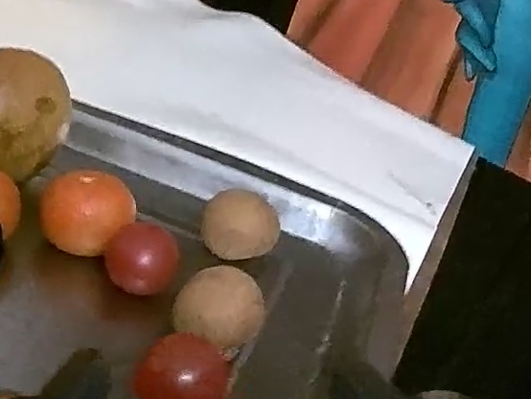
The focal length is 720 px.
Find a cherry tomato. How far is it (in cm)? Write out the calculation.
Location: (85, 205)
Opposite edges: (52, 242), (114, 176)
Size in the image = √((114 - 52)² + (242 - 176)²) = 91 px
Real size ≈ 3.1 cm
Distance from the camera = focal length · real size / size in the image = 720 · 3.1 / 91 = 24.5 cm
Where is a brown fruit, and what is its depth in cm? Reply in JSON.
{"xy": [0, 102], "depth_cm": 24.2}
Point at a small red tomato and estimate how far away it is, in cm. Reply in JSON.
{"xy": [181, 379], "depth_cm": 17.9}
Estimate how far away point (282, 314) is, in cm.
24.7
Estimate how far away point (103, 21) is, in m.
0.505
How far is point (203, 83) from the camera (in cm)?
45.3
